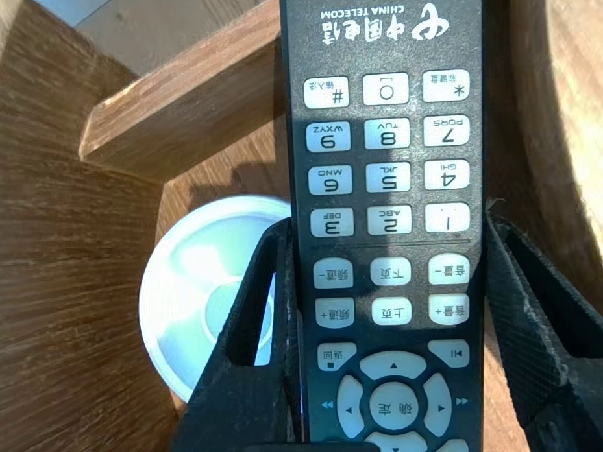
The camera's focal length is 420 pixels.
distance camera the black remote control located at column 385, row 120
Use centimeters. 9.3 centimeters
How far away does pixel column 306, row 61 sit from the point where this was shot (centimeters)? 9.3 centimeters
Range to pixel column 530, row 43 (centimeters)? 9.0 centimeters
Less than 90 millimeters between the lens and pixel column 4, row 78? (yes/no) no
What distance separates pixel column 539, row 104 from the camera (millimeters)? 90 millimeters
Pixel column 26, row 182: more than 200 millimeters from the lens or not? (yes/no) no
